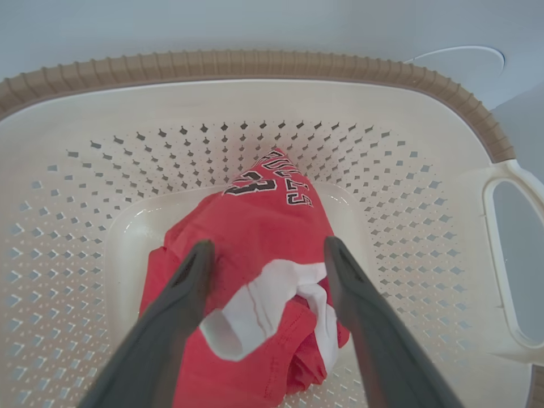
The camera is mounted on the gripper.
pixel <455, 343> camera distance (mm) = 151
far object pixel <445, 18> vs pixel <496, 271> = pixel <445, 18>
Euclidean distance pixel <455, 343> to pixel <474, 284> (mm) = 37
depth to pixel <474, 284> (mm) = 145
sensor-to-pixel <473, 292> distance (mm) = 146
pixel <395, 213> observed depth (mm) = 191
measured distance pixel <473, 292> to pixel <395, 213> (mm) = 67
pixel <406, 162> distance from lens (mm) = 175
